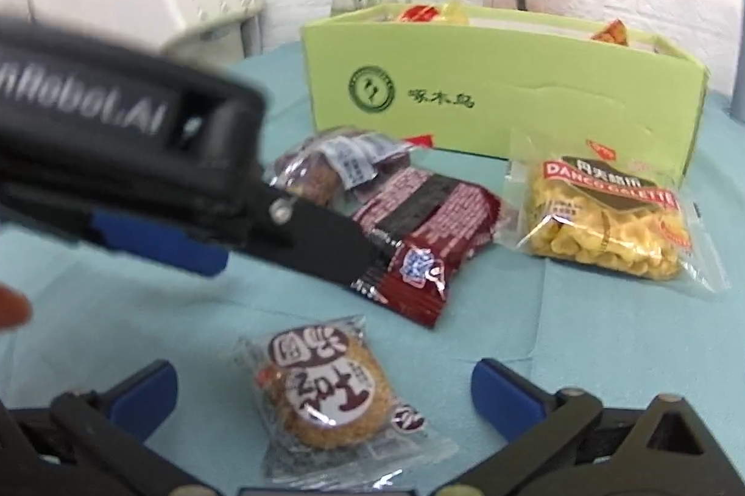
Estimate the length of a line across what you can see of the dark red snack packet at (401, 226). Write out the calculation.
Real size ≈ 5.3 cm
Endpoints: (365, 202), (460, 266)
Size in pixels = √((460 − 365)² + (266 − 202)²) = 115 px
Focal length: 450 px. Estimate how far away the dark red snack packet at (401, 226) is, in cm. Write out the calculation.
Depth = focal length × real size ÷ size in pixels = 450 × 5.3 ÷ 115 = 20.7 cm
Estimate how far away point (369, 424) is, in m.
0.122
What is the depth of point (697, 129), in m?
0.208
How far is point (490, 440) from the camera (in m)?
0.135
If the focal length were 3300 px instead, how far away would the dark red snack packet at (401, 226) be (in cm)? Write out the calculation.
Depth = focal length × real size ÷ size in pixels = 3300 × 5.3 ÷ 115 = 152.1 cm
